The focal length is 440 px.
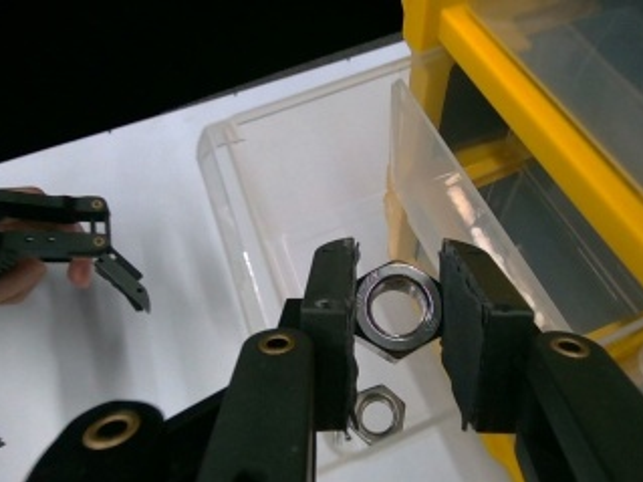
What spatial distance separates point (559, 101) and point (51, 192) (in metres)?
0.42

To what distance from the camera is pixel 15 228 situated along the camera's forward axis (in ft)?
0.85

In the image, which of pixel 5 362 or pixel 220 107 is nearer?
pixel 5 362

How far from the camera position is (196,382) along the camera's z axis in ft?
1.02

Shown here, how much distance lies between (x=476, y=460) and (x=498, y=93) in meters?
0.23

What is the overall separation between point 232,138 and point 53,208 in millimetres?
151

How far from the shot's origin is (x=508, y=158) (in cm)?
24.2

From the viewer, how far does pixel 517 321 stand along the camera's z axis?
71 mm

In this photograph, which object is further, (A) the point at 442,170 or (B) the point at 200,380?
(B) the point at 200,380

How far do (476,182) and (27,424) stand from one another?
332mm

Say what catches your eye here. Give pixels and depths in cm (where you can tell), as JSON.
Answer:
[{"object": "clear drawer", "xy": [291, 192]}, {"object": "large steel nut", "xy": [398, 305]}, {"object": "yellow organizer", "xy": [573, 182], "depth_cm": 11.9}]

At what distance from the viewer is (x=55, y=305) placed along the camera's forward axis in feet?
1.14

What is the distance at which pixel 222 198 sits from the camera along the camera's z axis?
14.8 cm

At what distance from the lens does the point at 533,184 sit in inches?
10.08

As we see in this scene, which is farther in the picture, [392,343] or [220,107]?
[220,107]

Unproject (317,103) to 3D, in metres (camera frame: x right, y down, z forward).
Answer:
(-0.001, -0.054, 0.174)

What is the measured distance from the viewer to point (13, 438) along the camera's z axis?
0.30 metres

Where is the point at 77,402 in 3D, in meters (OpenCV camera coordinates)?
(-0.167, 0.111, 0.310)
